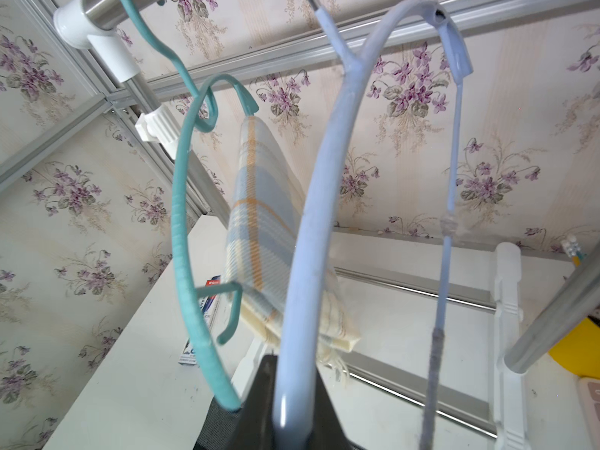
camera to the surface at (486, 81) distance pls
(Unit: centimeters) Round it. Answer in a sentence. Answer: The distance between the lens and the surface at (486, 81) is 35 centimeters.
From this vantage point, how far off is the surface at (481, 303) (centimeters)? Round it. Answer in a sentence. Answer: In camera coordinates, the surface at (481, 303) has a depth of 42 centimeters.
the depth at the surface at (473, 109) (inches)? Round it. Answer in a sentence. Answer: The surface at (473, 109) is at a depth of 15 inches.
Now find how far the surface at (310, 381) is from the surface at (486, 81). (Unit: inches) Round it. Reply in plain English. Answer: Straight-line distance, the surface at (486, 81) to the surface at (310, 381): 17 inches.
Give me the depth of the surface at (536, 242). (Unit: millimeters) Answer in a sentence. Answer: From the viewpoint of this photo, the surface at (536, 242) is 490 millimeters away.
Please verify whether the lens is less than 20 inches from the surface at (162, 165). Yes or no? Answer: no
